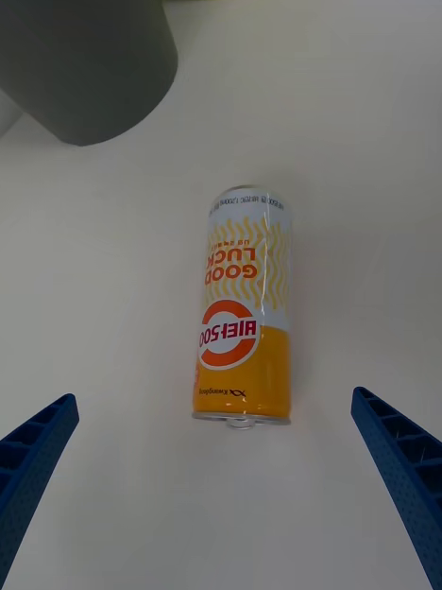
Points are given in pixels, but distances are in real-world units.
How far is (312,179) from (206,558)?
24.3cm

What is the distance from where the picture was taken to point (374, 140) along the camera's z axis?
259 millimetres

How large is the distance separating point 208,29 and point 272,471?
40.0 centimetres

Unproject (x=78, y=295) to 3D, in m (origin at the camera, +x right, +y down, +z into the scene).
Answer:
(-0.113, 0.000, 0.294)

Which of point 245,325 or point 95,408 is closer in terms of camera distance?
point 245,325

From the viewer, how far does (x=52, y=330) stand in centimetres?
29.0

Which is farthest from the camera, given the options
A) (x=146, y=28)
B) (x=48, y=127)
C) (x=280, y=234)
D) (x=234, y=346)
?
(x=48, y=127)

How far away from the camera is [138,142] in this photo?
13.40 inches

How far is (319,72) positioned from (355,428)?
10.75 inches

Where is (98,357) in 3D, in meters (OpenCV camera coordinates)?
(-0.088, 0.045, 0.265)

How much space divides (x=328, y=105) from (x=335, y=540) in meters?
0.29

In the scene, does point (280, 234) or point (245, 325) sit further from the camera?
point (280, 234)

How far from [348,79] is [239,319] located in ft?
0.73

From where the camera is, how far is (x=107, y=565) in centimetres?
20.8

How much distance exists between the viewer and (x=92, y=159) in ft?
1.16

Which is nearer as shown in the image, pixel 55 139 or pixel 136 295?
pixel 136 295

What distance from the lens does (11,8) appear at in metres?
0.24

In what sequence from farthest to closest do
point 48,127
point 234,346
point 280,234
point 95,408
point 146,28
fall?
point 48,127
point 146,28
point 95,408
point 280,234
point 234,346

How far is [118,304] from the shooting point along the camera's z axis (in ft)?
0.91

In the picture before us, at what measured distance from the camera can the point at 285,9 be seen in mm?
343

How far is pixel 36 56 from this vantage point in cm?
27.1

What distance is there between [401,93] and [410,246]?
0.410 ft

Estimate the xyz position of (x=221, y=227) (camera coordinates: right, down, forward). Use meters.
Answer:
(0.000, -0.039, 0.216)
